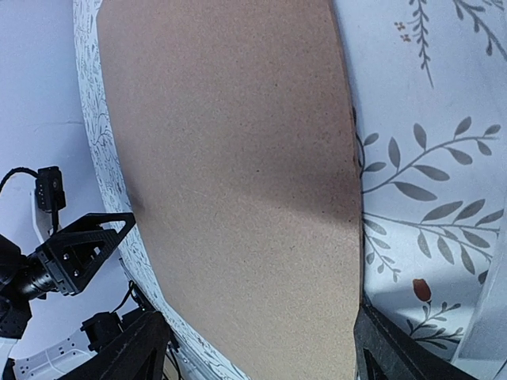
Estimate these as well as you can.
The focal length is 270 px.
What's the along-axis gap between the gripper tips and the brown backing board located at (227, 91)?
1: 22 cm 2: 6 cm 3: 12 cm 4: 42 cm
Answer: 2
gripper has to go right for the brown backing board?
1: No 2: Yes
Answer: 1
